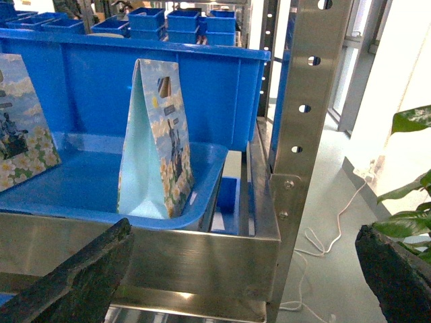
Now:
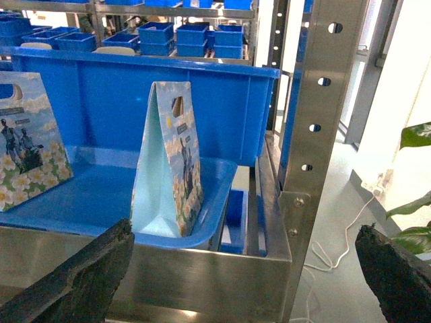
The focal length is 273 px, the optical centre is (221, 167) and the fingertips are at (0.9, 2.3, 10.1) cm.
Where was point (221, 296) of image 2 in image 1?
[212, 277]
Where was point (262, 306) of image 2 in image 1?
[253, 286]
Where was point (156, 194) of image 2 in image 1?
[144, 176]
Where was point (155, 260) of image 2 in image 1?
[143, 242]
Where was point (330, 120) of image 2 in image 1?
[320, 101]
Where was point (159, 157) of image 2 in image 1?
[145, 138]
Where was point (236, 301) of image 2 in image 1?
[227, 281]
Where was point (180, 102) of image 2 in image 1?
[168, 83]
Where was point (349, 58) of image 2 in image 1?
[339, 35]
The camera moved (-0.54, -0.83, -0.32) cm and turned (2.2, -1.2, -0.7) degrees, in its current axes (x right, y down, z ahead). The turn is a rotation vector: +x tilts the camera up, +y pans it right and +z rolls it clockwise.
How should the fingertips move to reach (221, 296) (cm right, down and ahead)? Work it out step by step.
In image 1: (212, 277)
Lens distortion: small
With the camera's turn undone = (212, 277) rotated by (-2.2, 1.2, 0.7) degrees = (216, 289)
Parallax in y = 289 - 296 = -7 px, too small to triangulate
Estimated depth ≈ 24.3 cm
Right of the camera = (x - centre x) * depth / focal length = (221 - 221) * 24.3 / 273 = 0.0 cm
Down from the camera = (y - centre y) * depth / focal length = (296 - 167) * 24.3 / 273 = 11.5 cm
From the fingertips = (right, down, depth) - fingertips = (0.0, 11.5, 24.3) - (0.9, 2.3, 10.1) = (-0.9, 9.2, 14.2) cm
Is that point where the fingertips would close? no
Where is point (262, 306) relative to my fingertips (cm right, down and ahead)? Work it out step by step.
In image 1: (253, 286)
Lens distortion: small
With the camera's turn undone = (253, 286) rotated by (-2.2, 1.2, 0.7) degrees = (258, 299)
Parallax in y = 299 - 306 = -7 px, too small to triangulate
Estimated depth ≈ 24.3 cm
Right of the camera = (x - centre x) * depth / focal length = (262 - 221) * 24.3 / 273 = 3.6 cm
Down from the camera = (y - centre y) * depth / focal length = (306 - 167) * 24.3 / 273 = 12.4 cm
From the fingertips = (right, down, depth) - fingertips = (3.6, 12.4, 24.3) - (0.9, 2.3, 10.1) = (2.7, 10.1, 14.2) cm
Is that point where the fingertips would close? no
